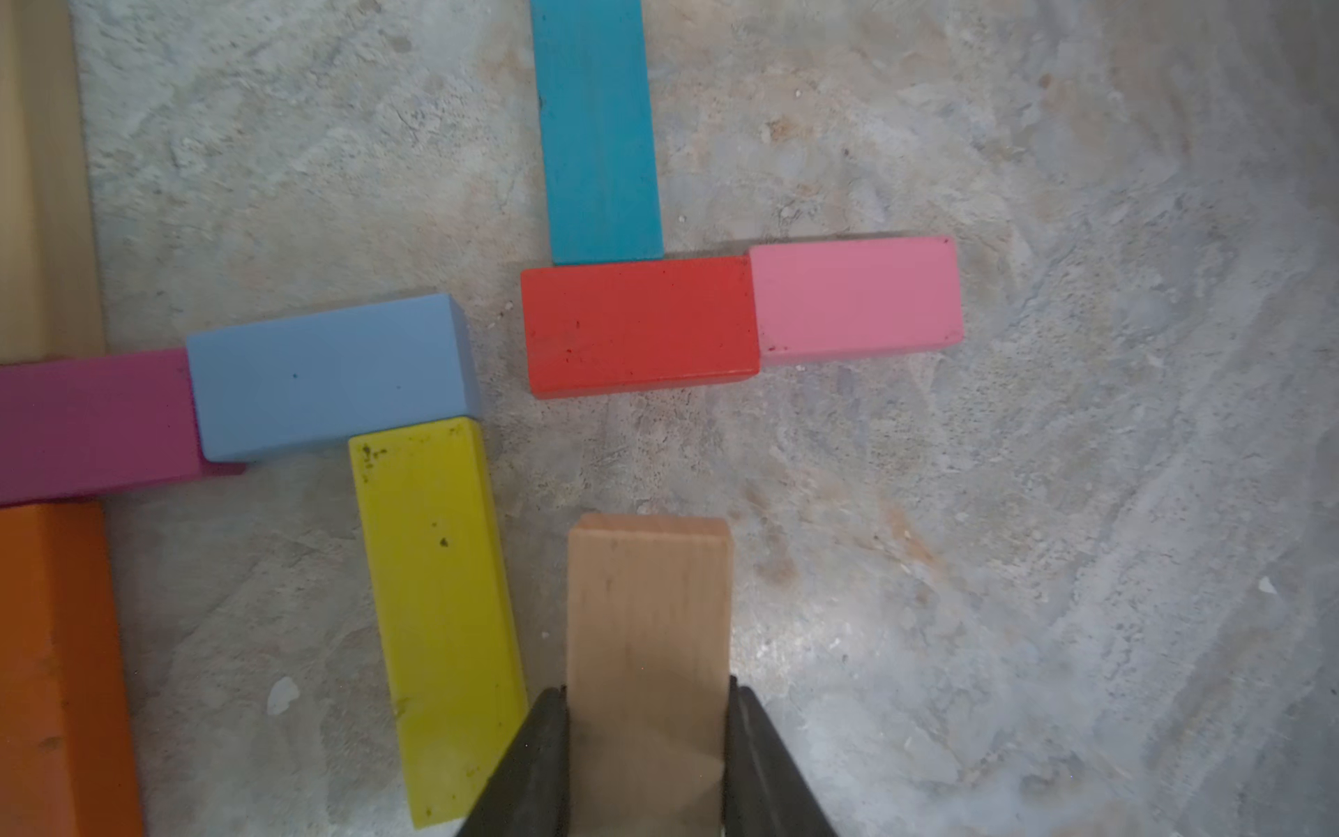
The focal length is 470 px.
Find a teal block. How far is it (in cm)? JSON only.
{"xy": [593, 85], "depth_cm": 12.6}
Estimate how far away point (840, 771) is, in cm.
13.3
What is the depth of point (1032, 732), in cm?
14.1
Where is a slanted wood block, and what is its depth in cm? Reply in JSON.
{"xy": [648, 568], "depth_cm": 8.0}
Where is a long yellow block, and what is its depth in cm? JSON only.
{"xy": [420, 469], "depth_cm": 10.9}
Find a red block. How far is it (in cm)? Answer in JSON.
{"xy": [630, 326], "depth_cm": 11.6}
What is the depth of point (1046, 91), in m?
0.146
